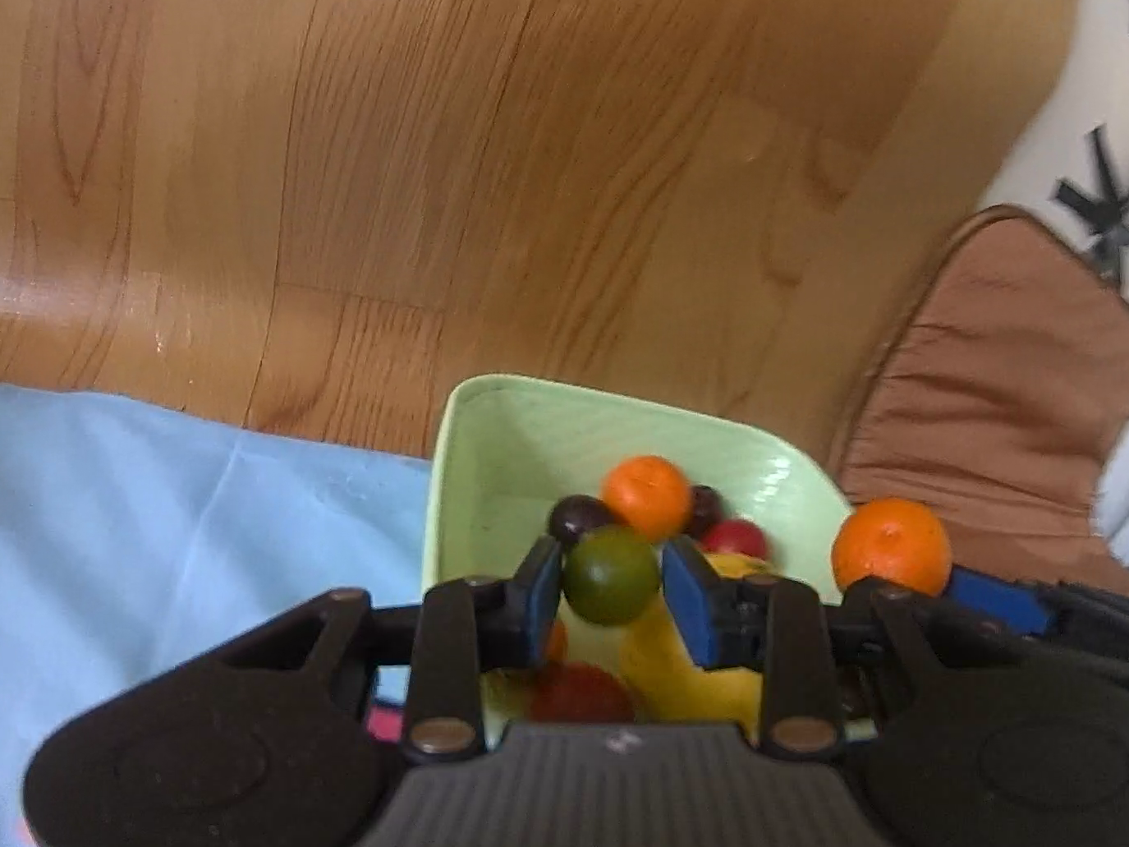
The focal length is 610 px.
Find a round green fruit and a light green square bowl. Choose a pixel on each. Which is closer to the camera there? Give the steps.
Round green fruit: at (612, 576), depth ≈ 14.9 cm
Light green square bowl: at (525, 437), depth ≈ 26.4 cm
Depths: 14.9 < 26.4
Answer: round green fruit
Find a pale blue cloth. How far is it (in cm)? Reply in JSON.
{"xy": [154, 504], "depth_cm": 17.8}
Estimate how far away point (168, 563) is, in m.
0.162
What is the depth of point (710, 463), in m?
0.288
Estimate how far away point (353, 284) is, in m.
0.267
